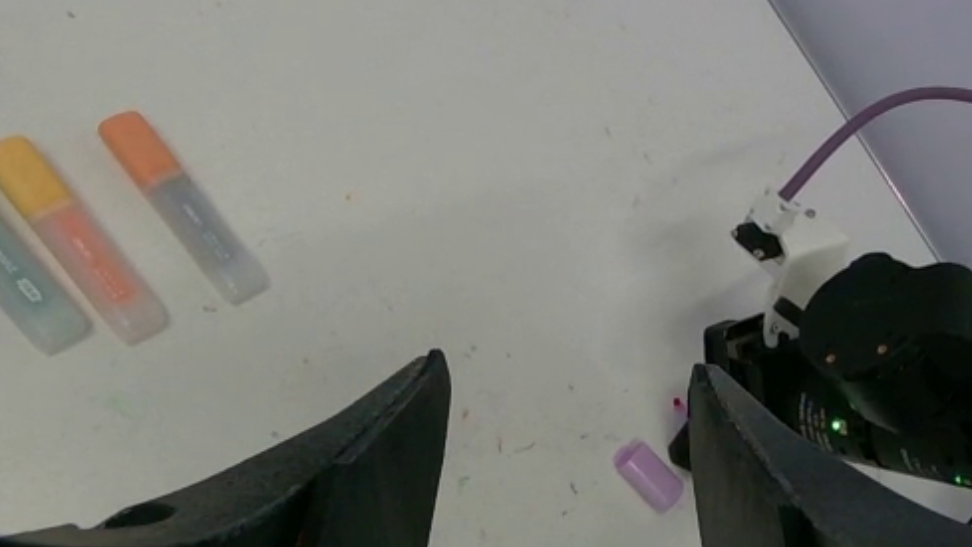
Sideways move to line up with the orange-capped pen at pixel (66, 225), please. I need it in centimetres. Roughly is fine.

About 26 cm left, I think.

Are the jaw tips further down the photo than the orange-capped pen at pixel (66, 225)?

Yep.

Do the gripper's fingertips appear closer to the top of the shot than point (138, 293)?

Nope.

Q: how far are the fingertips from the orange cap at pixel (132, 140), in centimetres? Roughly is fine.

Around 37 cm to the orange cap at pixel (132, 140).

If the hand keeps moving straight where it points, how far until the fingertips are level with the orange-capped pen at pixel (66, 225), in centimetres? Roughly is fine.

Looks like 18 cm.

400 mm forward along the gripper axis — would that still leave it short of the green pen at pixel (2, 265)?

nope

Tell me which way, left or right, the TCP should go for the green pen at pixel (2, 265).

From what I can see, left.

